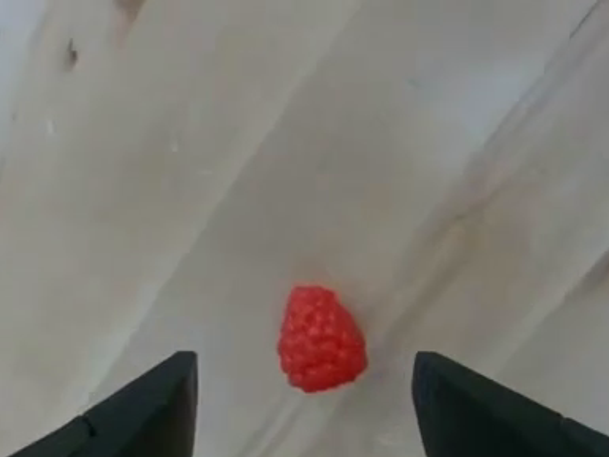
the red raspberry est. width (inches): 0.9
the red raspberry camera depth (inches): 5.3
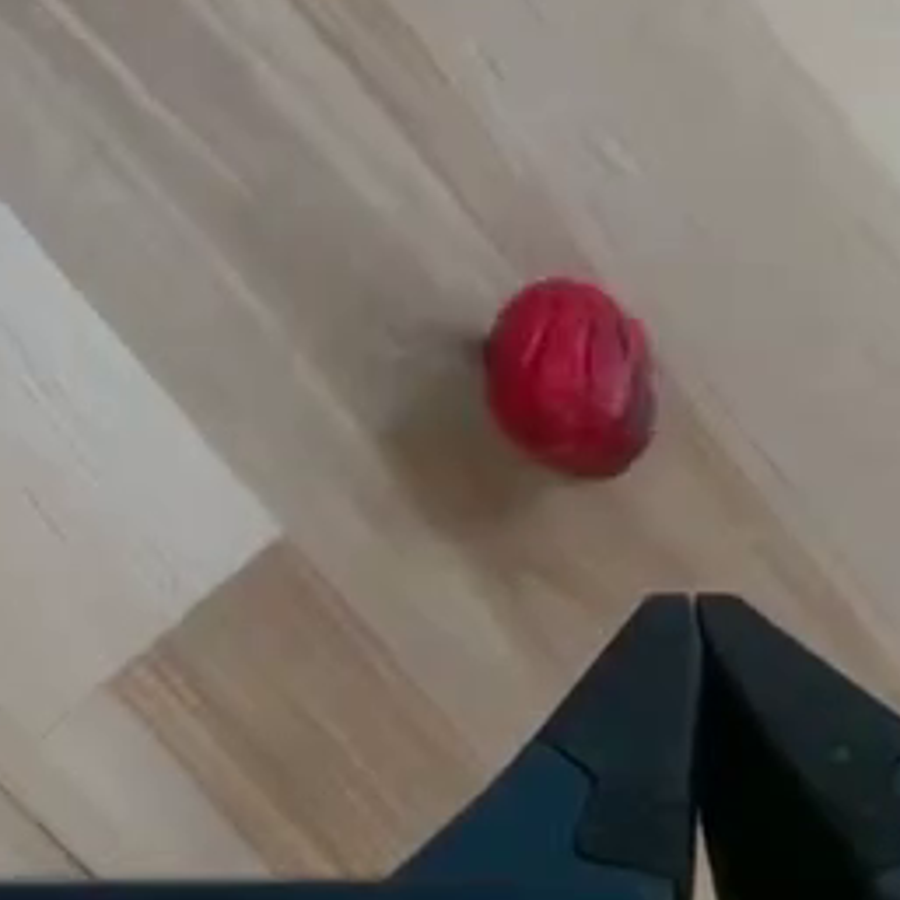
the wrinkled red berry at pixel (569, 355) est. width (inches): 0.8
the wrinkled red berry at pixel (569, 355) camera depth (inches): 5.4
